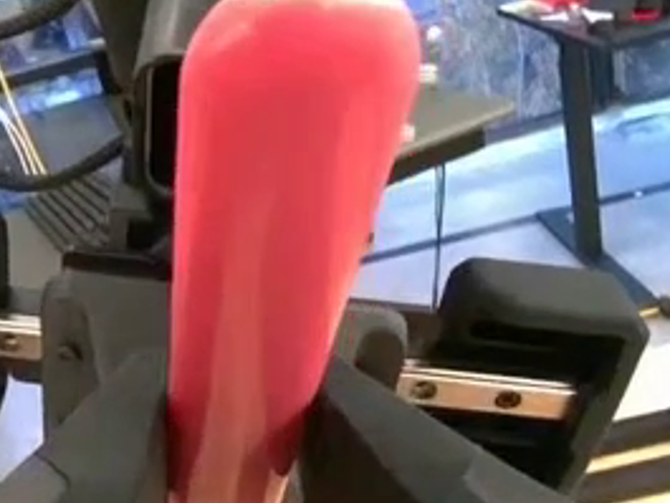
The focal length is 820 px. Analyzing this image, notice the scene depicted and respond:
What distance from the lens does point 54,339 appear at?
17.1cm

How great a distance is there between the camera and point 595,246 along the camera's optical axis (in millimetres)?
3066

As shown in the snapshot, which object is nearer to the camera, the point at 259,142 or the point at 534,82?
the point at 259,142

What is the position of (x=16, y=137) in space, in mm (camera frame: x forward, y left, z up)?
(3394, 1381, 497)

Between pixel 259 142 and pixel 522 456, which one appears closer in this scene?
pixel 259 142

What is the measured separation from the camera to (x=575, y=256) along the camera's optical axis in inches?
121.21

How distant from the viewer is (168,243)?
0.634 ft

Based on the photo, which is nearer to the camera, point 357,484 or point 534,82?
point 357,484

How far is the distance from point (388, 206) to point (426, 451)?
365.6 centimetres

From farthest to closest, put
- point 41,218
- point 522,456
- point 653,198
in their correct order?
point 653,198 → point 41,218 → point 522,456

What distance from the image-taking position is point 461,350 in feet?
0.678

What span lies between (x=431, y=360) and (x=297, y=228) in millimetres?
138

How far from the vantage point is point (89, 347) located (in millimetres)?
172

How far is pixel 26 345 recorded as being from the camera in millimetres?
188

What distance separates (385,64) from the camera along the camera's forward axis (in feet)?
0.221

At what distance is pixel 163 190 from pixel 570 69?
2743 millimetres

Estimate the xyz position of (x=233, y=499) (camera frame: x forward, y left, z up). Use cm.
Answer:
(9.8, 1.2, -3.0)

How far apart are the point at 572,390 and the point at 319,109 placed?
0.155 m

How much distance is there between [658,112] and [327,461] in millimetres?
4108

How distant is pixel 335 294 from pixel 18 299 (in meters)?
0.136

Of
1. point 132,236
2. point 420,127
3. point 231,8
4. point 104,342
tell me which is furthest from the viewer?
point 420,127

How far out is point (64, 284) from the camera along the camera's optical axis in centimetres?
17.5

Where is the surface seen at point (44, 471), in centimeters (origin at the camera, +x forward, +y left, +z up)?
(6.7, 2.5, -1.9)
